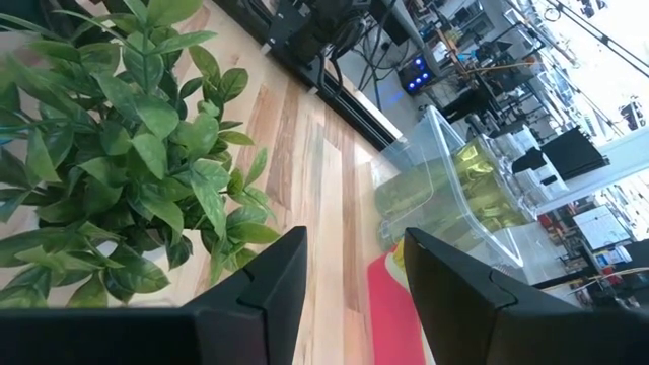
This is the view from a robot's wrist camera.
Is the point at (x=290, y=300) nearer to the camera than the point at (x=387, y=176), or the other way round? the point at (x=290, y=300)
If I'm looking through this camera, how far away is the point at (x=617, y=118)? roughly 152.0 inches
Guess how far the point at (x=430, y=295) is from the lens. roughly 3.4 inches
i need the depth for the point at (x=304, y=75) roughly 22.4 inches
Nearer to camera: the point at (x=522, y=139), or the point at (x=393, y=147)? the point at (x=522, y=139)
